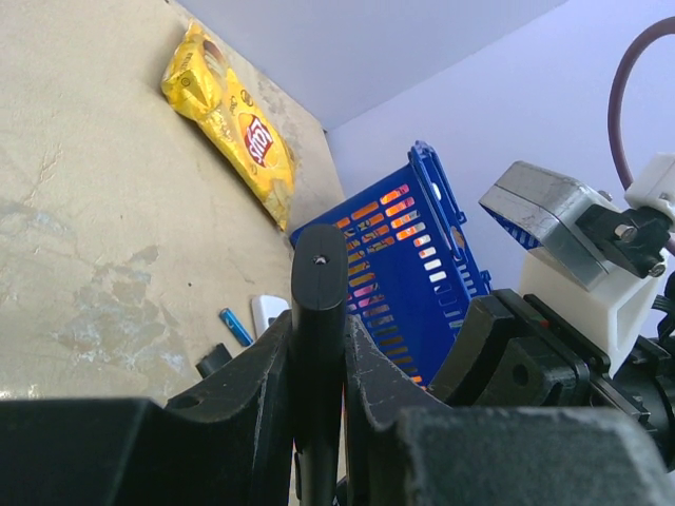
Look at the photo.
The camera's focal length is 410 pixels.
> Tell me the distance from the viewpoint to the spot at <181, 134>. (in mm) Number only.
436
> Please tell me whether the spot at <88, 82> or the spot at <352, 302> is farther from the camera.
spot at <352, 302>
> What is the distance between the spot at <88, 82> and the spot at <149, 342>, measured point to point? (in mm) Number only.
227
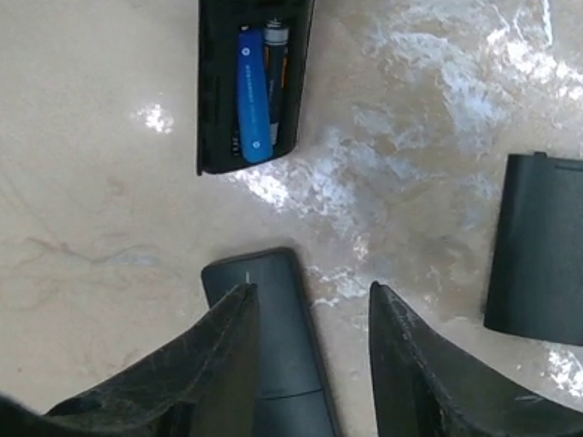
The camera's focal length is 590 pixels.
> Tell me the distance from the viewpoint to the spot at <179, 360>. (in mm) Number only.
95
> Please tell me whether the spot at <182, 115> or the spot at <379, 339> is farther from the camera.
spot at <182, 115>
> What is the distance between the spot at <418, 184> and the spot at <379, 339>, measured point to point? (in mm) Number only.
101
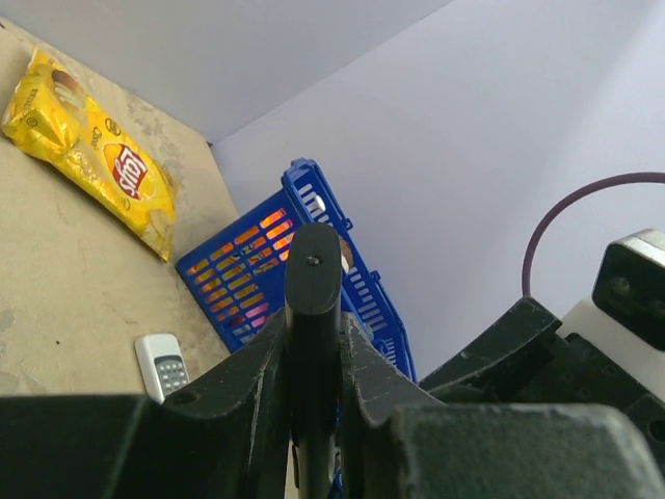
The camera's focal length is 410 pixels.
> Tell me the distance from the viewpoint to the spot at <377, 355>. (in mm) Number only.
102
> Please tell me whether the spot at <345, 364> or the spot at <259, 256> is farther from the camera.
spot at <259, 256>
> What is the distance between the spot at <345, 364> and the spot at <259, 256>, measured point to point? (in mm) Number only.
440
